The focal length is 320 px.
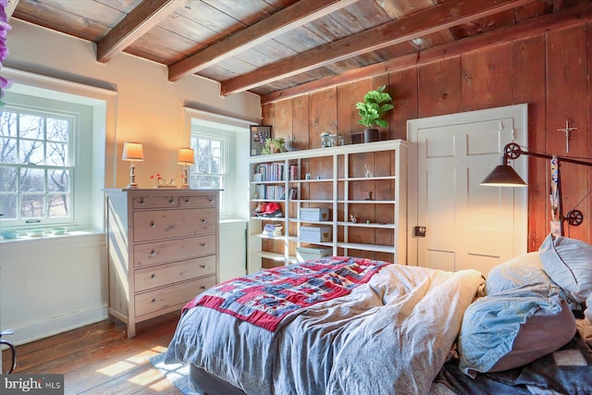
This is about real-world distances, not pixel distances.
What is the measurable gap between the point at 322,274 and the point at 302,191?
1999 millimetres

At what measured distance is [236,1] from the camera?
232 cm

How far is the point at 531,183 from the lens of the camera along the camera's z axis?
8.63 ft

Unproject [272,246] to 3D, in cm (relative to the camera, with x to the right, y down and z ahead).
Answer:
(-33, 68, 440)

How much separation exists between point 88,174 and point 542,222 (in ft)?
13.7

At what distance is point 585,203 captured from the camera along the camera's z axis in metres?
2.44

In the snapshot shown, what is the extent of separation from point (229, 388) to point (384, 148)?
2.45 m

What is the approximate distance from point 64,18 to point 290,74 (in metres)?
1.97

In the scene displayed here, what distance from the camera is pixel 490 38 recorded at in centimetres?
277

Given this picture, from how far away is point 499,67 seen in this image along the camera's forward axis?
2.79 m

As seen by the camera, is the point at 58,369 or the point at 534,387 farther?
the point at 58,369

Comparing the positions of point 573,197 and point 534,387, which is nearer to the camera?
point 534,387

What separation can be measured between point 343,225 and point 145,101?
2497mm

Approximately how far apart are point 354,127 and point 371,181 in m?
0.67

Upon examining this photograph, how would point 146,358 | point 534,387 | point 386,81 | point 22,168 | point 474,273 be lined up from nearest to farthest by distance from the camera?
point 534,387, point 474,273, point 146,358, point 22,168, point 386,81

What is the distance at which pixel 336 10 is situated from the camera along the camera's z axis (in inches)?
90.6

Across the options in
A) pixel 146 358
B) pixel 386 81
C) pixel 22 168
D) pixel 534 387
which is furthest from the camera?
pixel 386 81

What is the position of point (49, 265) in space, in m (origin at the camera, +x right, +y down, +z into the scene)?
(-2.14, 0.59, 2.75)

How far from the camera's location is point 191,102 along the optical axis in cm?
371

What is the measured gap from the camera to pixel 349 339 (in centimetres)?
124

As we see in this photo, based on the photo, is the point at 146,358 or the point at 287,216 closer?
the point at 146,358

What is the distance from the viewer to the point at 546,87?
2.58 metres

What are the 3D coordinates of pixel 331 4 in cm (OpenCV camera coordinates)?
(24, -129, 211)
